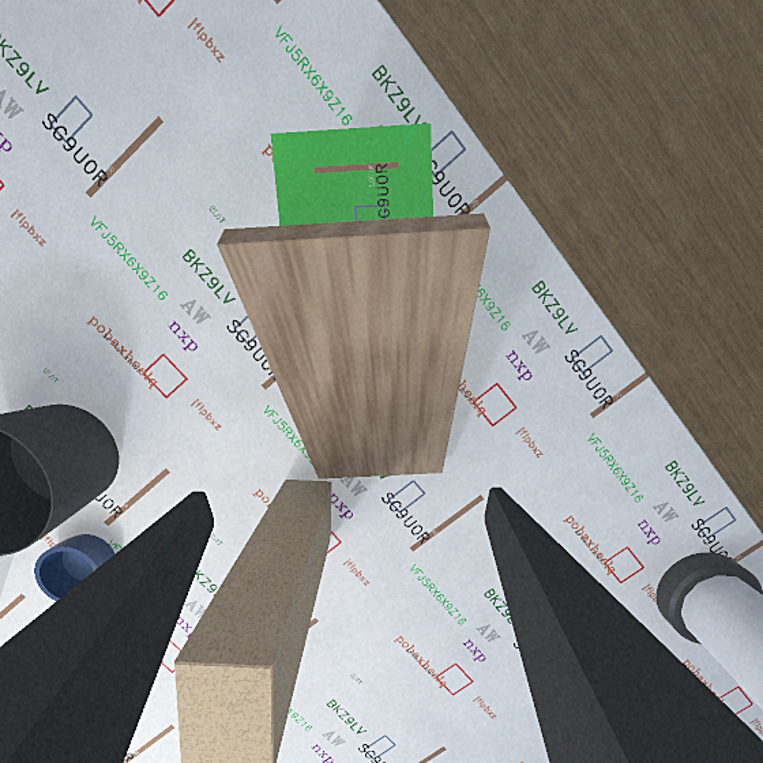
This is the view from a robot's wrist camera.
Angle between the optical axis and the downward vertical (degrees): 10
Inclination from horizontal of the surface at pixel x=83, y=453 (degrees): 86
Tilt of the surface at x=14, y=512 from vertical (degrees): 4
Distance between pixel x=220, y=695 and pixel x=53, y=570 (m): 0.311
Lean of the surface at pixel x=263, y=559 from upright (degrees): 0
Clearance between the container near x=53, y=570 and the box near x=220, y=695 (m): 0.171
